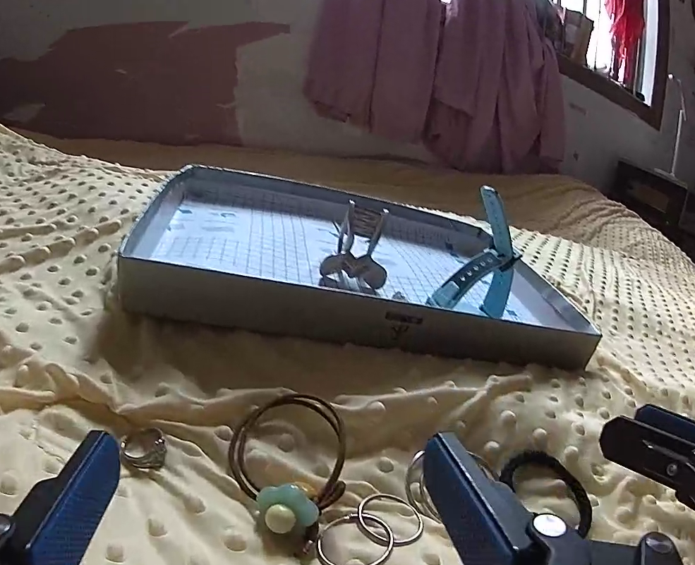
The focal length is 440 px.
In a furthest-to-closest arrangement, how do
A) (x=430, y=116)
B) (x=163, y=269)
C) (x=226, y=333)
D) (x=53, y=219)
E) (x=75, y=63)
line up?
(x=430, y=116), (x=75, y=63), (x=53, y=219), (x=226, y=333), (x=163, y=269)

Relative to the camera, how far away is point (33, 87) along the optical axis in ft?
2.969

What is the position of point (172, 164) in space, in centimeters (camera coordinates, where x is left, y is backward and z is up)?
(38.5, -90.3, 27.4)

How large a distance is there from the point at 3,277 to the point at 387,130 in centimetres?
109.9

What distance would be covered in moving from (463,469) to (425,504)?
9.9 cm

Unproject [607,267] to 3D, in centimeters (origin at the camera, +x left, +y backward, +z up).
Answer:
(-41.0, -59.3, 3.2)

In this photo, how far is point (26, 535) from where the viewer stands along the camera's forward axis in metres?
0.052

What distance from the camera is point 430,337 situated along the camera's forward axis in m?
0.257

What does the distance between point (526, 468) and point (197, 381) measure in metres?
0.173

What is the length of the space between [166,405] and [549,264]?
51.1 centimetres

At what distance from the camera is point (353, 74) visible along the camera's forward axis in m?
1.082

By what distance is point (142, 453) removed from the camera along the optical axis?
0.156 metres

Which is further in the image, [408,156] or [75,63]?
[408,156]

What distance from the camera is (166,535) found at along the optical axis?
12.1 cm

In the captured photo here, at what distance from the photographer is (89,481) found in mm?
78

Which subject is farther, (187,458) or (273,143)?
(273,143)

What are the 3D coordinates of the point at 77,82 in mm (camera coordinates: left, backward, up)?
(715, -950, 586)

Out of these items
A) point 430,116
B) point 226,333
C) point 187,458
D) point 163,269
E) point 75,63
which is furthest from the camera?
point 430,116

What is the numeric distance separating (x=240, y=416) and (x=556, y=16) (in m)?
1.723

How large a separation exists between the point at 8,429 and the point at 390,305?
0.653 feet

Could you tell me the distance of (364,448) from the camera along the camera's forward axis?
19.6 cm

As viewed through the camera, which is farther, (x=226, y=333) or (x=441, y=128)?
(x=441, y=128)

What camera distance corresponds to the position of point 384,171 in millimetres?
1133
